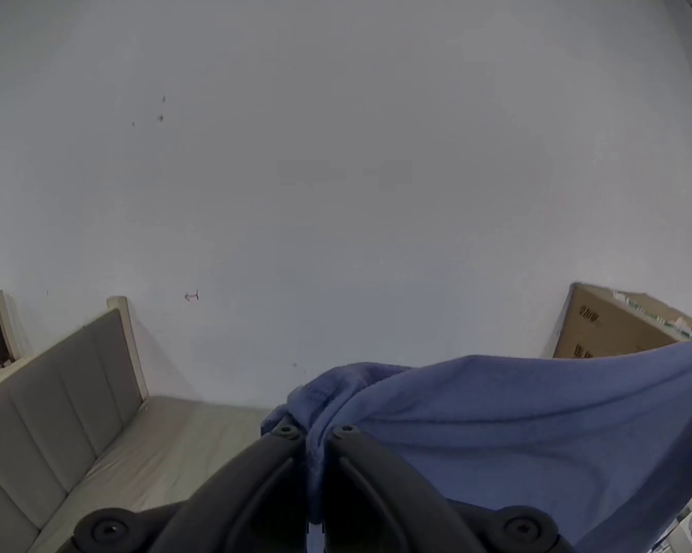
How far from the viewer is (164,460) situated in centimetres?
59.3

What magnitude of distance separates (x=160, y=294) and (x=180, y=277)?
0.099m

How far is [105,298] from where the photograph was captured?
0.776m

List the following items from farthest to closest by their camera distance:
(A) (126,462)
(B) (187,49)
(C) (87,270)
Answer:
(C) (87,270)
(B) (187,49)
(A) (126,462)

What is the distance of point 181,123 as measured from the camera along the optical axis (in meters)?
0.671

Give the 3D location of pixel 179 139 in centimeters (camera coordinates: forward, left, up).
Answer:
(68.2, 45.7, 39.8)

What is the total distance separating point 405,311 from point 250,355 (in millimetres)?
491

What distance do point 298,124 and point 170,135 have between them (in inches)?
14.68

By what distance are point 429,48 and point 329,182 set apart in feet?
1.661

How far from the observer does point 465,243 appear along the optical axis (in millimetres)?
800

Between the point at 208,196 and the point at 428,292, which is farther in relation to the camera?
the point at 428,292

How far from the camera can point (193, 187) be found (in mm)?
719

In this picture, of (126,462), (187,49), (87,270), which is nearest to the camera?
(126,462)

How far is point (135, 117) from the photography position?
2.137 ft

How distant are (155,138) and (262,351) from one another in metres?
0.730

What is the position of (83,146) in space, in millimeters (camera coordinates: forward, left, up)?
(647, 860, 461)

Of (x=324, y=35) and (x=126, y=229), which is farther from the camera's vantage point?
(x=126, y=229)

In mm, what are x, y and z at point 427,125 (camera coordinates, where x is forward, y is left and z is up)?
(714, -227, 409)

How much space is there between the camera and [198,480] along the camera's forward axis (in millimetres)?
555

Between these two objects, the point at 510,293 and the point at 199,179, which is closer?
the point at 199,179

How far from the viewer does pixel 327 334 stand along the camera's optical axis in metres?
0.844

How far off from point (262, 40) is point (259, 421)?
114.7 centimetres

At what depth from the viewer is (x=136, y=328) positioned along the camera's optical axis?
0.809 m
